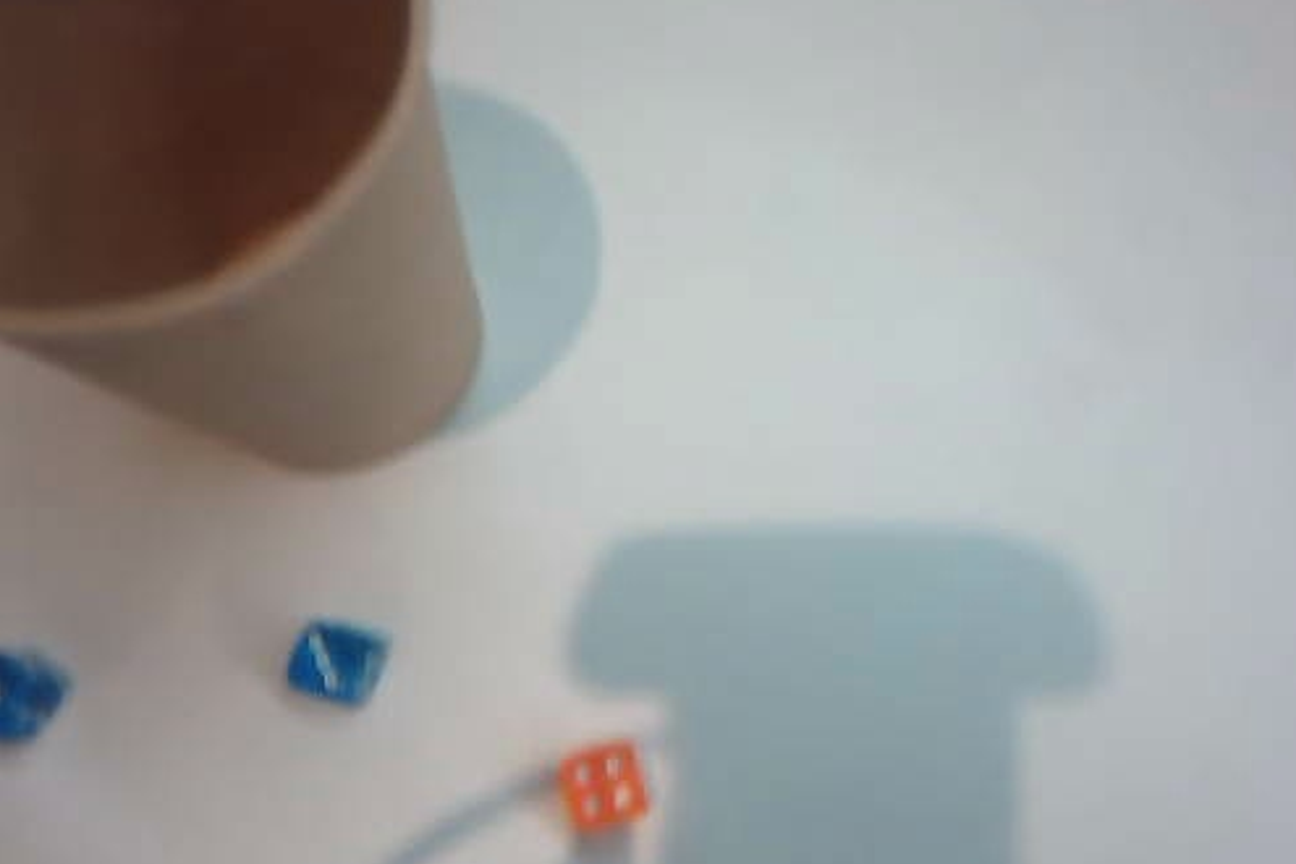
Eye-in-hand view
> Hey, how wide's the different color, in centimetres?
1.3
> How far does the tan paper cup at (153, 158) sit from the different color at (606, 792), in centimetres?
12.6
